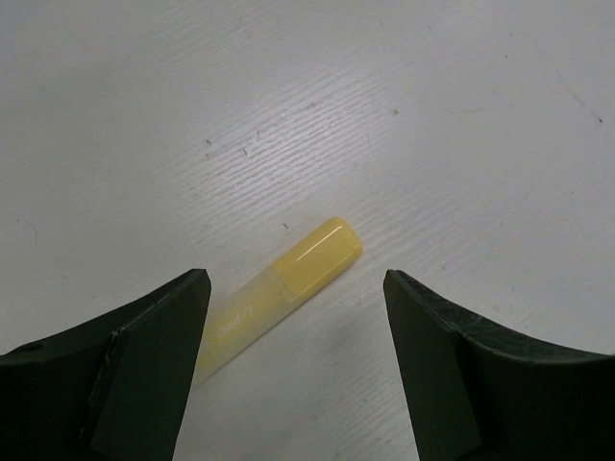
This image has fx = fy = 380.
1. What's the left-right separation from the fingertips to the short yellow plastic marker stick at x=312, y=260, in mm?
right by 7
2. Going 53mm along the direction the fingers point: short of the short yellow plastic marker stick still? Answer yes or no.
No.
